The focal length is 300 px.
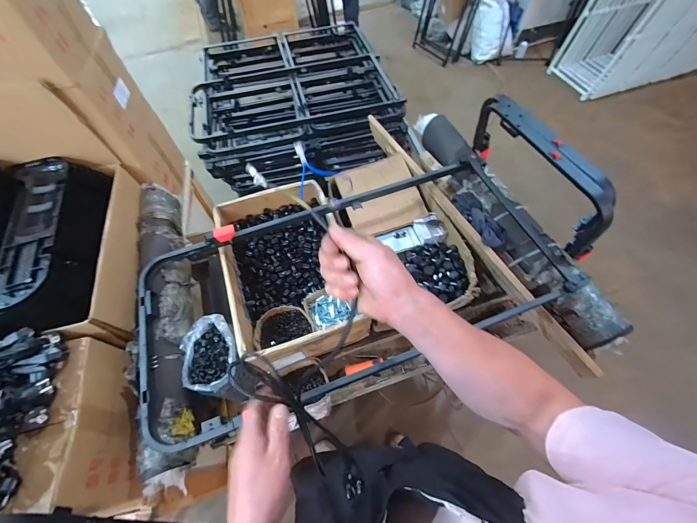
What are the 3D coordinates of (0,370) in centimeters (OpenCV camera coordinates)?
(-69.0, 21.6, 59.0)

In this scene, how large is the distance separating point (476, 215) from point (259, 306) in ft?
2.357

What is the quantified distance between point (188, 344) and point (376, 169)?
0.788 metres

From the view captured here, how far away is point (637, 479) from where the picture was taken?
244 millimetres

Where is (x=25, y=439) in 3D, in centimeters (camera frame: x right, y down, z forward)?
(-64.0, 35.4, 58.9)

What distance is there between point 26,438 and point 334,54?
250.8 centimetres

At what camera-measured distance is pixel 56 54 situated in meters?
0.697

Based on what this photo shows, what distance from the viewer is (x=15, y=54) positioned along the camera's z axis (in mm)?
659

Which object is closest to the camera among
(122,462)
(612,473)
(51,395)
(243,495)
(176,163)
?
(612,473)

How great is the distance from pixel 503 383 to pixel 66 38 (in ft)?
3.882

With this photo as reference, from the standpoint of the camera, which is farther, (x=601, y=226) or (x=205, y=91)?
(x=205, y=91)

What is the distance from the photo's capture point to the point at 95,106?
31.82 inches

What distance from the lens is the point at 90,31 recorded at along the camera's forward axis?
83.1 cm

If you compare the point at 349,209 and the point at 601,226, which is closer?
the point at 601,226

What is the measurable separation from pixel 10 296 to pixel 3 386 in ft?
0.623

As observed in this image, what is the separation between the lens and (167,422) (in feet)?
2.118

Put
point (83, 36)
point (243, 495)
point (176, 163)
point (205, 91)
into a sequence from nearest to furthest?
point (243, 495) → point (83, 36) → point (176, 163) → point (205, 91)

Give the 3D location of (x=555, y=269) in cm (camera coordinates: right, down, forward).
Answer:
(53.5, 2.0, 76.6)

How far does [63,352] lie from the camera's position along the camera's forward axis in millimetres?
639

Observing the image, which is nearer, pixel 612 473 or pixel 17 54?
pixel 612 473

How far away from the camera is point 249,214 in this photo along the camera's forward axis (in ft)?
3.340

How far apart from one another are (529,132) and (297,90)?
1239mm

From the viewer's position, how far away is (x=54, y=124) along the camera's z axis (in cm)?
79.9
